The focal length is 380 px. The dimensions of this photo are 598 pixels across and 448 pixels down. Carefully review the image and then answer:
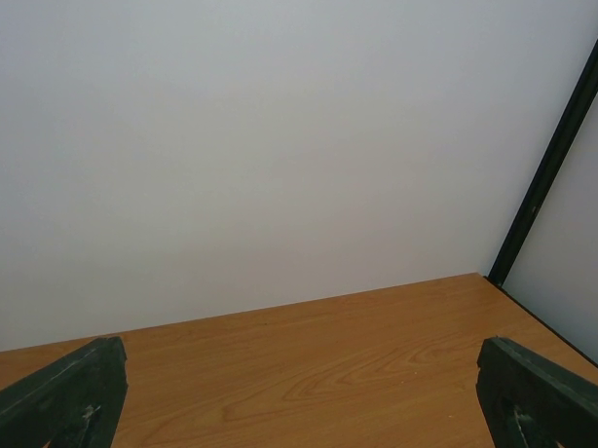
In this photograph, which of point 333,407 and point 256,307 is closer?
point 333,407

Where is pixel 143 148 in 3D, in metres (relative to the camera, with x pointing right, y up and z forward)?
(-0.209, 0.101, 0.510)

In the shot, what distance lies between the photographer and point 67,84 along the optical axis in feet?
1.451

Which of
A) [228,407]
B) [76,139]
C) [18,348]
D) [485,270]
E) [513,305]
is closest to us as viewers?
[76,139]

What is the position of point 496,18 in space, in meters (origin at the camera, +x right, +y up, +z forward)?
(0.318, 0.332, 0.606)

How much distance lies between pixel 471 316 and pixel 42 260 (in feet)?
2.561

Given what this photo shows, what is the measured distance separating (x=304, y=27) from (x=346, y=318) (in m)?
0.508

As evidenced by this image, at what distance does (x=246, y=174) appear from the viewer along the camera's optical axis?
58.4cm

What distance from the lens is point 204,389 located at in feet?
1.841

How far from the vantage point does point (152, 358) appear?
0.596 meters

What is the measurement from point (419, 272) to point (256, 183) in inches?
18.10

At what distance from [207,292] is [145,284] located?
0.346ft

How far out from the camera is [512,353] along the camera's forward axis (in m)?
0.081

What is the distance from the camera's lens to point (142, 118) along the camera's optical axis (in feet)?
1.609

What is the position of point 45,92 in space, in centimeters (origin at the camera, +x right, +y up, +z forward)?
(-29.5, 15.3, 43.8)

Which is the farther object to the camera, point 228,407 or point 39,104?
point 228,407

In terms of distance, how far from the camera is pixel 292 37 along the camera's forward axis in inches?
19.99

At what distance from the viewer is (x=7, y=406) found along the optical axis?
0.060 m

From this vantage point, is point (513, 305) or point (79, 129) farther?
point (513, 305)

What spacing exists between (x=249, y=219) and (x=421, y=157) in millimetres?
332

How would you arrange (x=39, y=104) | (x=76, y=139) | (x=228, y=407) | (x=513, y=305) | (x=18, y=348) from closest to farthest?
(x=39, y=104) → (x=76, y=139) → (x=228, y=407) → (x=18, y=348) → (x=513, y=305)

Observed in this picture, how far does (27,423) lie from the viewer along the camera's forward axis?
0.062 metres

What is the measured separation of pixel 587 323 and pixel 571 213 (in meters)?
0.234
